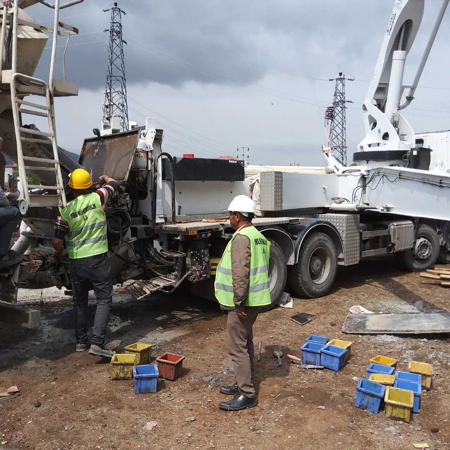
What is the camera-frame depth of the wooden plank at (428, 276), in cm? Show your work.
Edge pixels: (419, 275), (440, 276)
Actual span parallel to the image plane ≈ 39.8 cm
Span in pixels = √((440 − 419)² + (276 − 275)²) = 21 px
Focal length ≈ 440 px
Distance from the camera = focal length × actual span / span in pixels = 440 × 39.8 / 21 = 833.9 cm
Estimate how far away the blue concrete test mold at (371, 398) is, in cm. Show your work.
Edge pixels: (373, 381), (363, 409)
Actual span parallel to the image plane ≈ 24.8 cm
Span in pixels = √((373 − 363)² + (409 − 381)²) = 30 px
Distance from the camera = focal length × actual span / span in pixels = 440 × 24.8 / 30 = 363.7 cm
